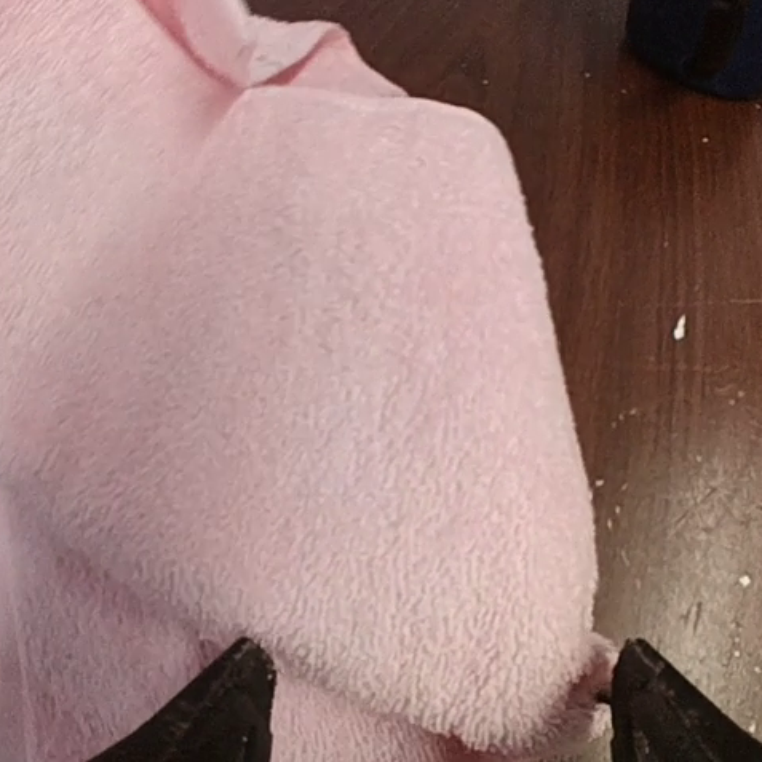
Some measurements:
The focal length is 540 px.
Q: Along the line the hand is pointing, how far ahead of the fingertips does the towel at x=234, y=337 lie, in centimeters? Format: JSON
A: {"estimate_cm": 5.3}
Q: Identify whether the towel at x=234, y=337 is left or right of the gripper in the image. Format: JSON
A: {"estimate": "left"}
